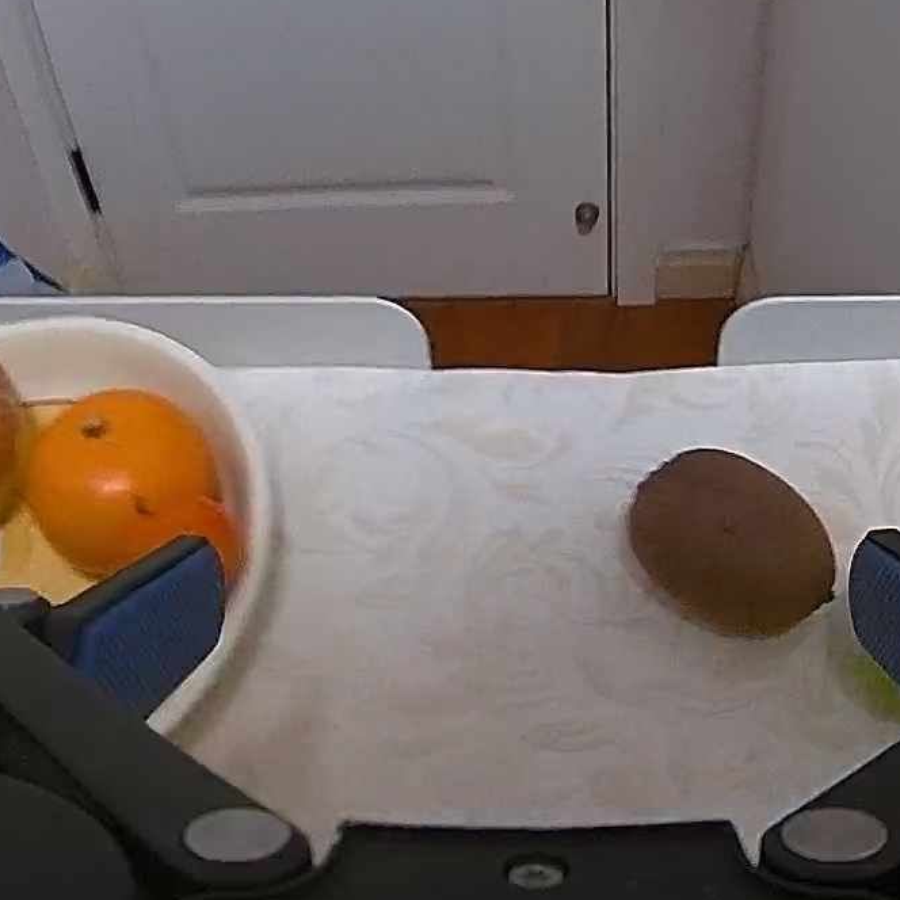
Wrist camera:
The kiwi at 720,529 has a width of 0.062 m.
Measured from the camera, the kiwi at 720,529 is 0.280 m away.
